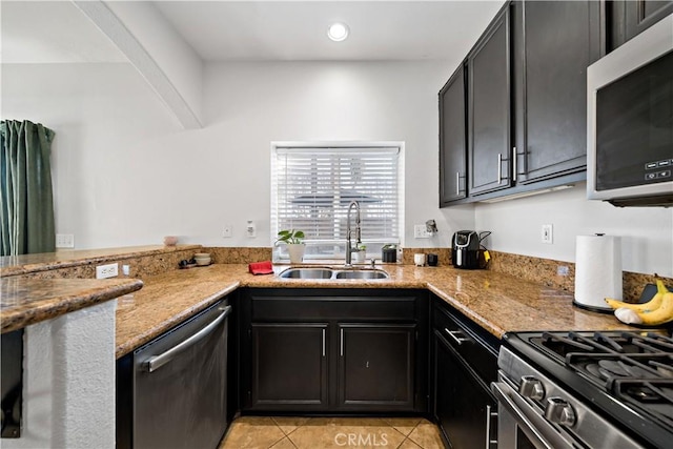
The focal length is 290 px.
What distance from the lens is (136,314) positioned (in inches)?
42.0

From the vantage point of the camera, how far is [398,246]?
2.50 m

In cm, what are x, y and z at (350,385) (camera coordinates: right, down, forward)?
(9, 99, 178)

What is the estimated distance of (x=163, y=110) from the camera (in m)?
2.49

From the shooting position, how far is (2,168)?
8.09 ft

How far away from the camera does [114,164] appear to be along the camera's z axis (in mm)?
2502

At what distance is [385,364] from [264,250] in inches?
51.9

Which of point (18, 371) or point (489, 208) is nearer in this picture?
point (18, 371)

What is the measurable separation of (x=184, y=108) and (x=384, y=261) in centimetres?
204

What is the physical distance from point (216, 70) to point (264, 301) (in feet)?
6.68

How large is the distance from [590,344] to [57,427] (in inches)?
47.9

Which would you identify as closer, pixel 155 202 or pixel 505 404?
pixel 505 404

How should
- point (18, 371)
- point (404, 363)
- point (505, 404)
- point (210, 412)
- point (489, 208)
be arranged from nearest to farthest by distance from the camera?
1. point (18, 371)
2. point (505, 404)
3. point (210, 412)
4. point (404, 363)
5. point (489, 208)

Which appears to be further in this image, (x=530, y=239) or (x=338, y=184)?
(x=338, y=184)

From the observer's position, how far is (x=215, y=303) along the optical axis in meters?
1.45

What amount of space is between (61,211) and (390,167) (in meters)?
2.91

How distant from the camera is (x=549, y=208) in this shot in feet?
5.36

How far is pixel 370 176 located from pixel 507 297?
61.6 inches

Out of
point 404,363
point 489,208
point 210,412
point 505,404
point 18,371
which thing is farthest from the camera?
point 489,208

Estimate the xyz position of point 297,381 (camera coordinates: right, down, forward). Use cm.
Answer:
(-24, 97, 178)

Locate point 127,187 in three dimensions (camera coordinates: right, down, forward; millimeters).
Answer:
(-1804, -318, 2494)

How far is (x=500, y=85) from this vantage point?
4.98 feet

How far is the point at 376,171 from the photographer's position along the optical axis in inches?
103
